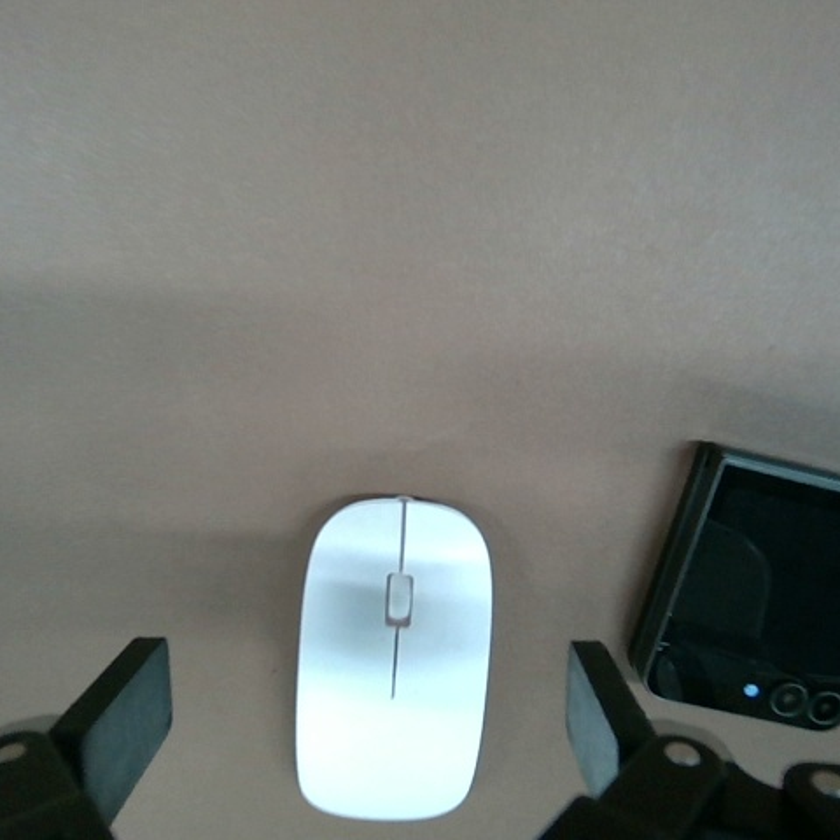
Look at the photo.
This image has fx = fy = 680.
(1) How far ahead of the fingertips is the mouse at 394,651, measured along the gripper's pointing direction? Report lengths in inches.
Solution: 1.3 inches
